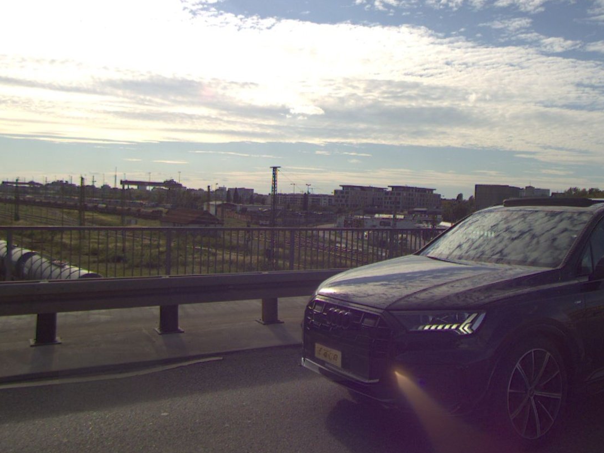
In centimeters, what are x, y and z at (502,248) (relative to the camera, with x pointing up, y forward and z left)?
(-23, 585, -215)

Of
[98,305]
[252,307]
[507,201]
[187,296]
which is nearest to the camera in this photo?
[507,201]

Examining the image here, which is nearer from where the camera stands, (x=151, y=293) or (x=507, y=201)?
(x=507, y=201)

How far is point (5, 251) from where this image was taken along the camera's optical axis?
8141 mm

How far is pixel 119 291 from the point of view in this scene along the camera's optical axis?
19.5 ft

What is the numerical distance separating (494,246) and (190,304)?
13.7 feet

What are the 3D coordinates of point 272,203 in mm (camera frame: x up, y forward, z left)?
(3059, 76071, 4116)

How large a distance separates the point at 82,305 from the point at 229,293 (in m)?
1.66

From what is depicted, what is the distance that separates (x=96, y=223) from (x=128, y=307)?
6.09 ft

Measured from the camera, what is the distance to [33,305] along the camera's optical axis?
18.0 ft

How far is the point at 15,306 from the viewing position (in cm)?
541

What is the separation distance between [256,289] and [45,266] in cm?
367

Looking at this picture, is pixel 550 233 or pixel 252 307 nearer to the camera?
pixel 550 233

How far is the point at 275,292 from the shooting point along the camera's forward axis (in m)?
6.88

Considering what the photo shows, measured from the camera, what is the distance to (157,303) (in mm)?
6346

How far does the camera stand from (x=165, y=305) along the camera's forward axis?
641 cm

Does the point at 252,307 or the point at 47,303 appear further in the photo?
the point at 252,307

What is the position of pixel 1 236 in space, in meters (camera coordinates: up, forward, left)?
(-0.14, 7.97, 4.34)

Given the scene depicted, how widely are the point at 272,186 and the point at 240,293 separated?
69639 millimetres

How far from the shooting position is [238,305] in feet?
25.9

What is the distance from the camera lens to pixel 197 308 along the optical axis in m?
7.60

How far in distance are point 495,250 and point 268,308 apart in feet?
9.58

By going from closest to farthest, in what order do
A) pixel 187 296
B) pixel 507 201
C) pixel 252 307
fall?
pixel 507 201
pixel 187 296
pixel 252 307
